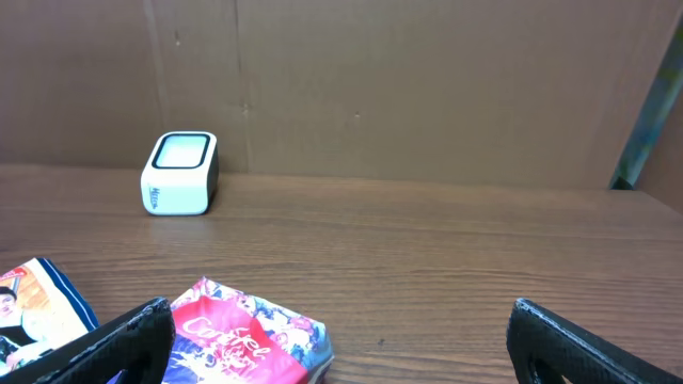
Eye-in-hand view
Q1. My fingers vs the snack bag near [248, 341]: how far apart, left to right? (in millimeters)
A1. left: 61

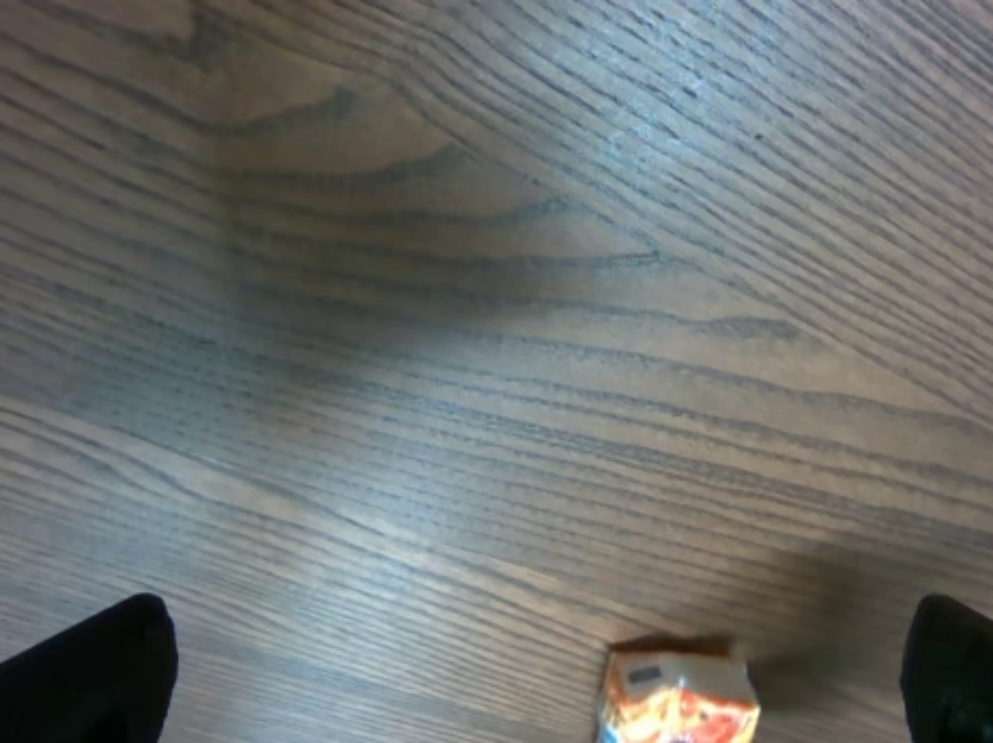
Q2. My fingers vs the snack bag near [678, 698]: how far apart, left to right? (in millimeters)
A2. right: 56

